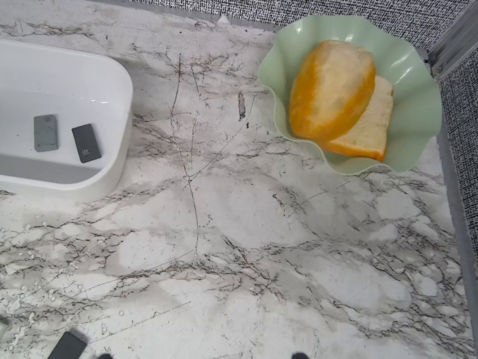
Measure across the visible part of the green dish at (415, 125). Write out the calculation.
True size: about 21.7 cm
Edge pixels: (275, 42), (426, 143)
Size in the image = sqrt((426 - 275)^2 + (143 - 42)^2) = 182 px
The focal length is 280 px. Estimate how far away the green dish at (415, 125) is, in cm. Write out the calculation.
Distance = focal length * true size / size in the image = 280 * 21.7 / 182 = 33.4 cm
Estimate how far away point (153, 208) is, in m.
0.344
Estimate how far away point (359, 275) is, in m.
0.336
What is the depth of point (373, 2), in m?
0.401
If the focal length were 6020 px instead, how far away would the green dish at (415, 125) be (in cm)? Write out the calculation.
Distance = focal length * true size / size in the image = 6020 * 21.7 / 182 = 717.8 cm
